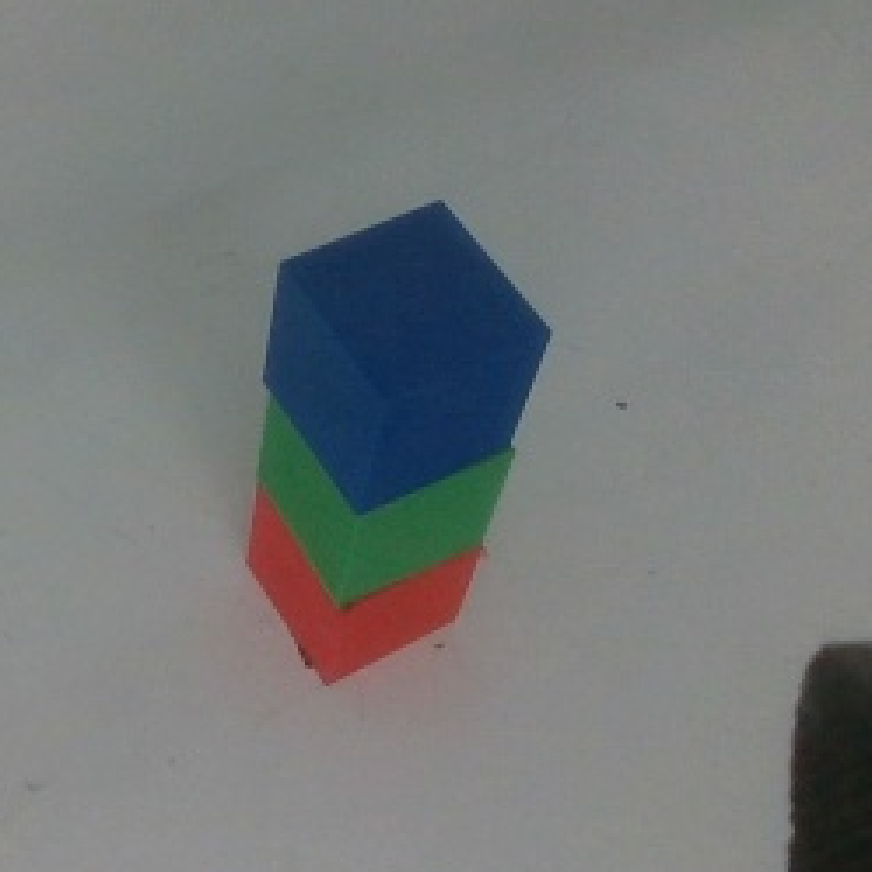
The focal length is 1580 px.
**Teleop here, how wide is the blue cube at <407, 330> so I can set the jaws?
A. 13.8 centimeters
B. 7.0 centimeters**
B

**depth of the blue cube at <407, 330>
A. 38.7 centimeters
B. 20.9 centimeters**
A

